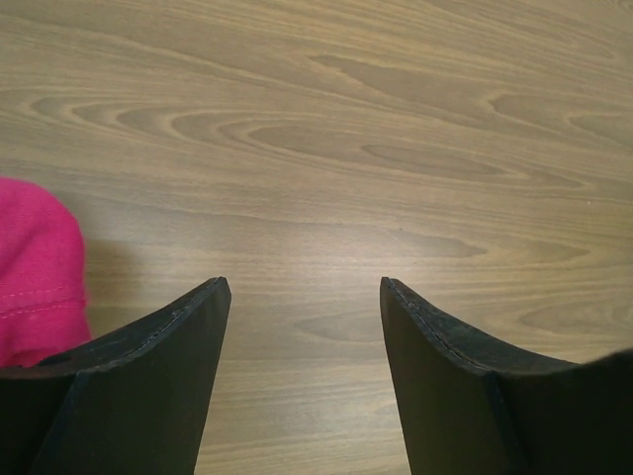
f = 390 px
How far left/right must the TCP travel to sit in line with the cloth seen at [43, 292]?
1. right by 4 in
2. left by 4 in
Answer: 2
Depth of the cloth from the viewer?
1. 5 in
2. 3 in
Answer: 1
